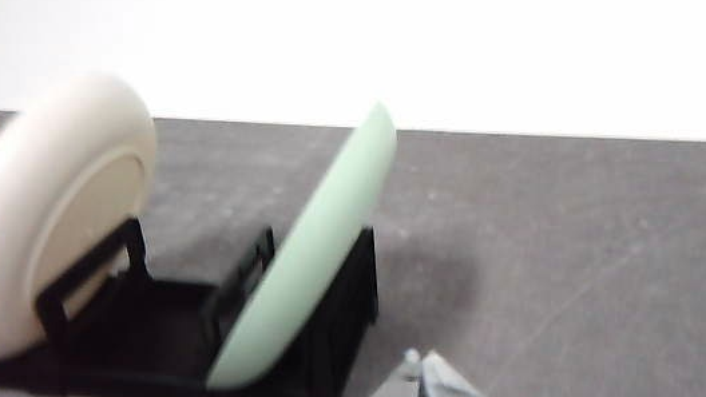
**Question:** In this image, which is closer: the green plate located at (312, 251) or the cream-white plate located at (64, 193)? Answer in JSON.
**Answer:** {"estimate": "green plate"}

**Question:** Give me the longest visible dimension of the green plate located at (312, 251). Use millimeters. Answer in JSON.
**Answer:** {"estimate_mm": 166}

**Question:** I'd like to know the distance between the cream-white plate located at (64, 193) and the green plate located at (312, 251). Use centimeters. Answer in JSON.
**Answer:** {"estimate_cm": 15.6}

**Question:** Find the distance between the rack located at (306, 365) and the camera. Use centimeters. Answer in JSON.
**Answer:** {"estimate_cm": 34.4}

